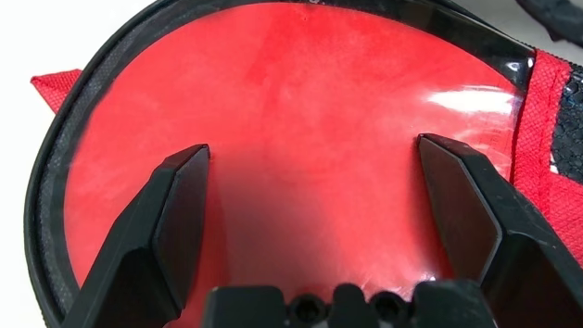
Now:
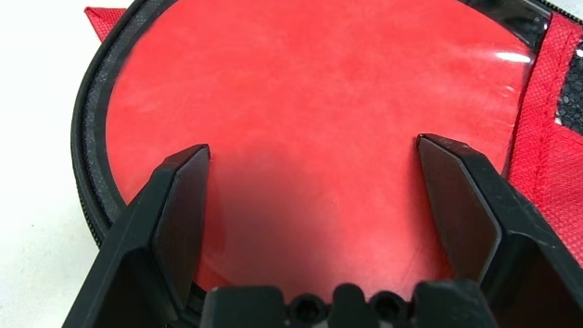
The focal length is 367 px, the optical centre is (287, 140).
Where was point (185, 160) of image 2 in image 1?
on the gripper
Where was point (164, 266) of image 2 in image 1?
on the gripper
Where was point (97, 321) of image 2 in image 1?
on the gripper
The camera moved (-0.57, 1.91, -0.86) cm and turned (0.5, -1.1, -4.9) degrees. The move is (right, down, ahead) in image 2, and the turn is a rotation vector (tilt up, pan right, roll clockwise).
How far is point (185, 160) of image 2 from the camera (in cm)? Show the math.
Match in image 1: it moves with the camera, so can't triangulate
Depth by eye ≈ 10.0 cm
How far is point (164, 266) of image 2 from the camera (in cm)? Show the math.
Match in image 1: it moves with the camera, so can't triangulate
Depth by eye ≈ 7.9 cm
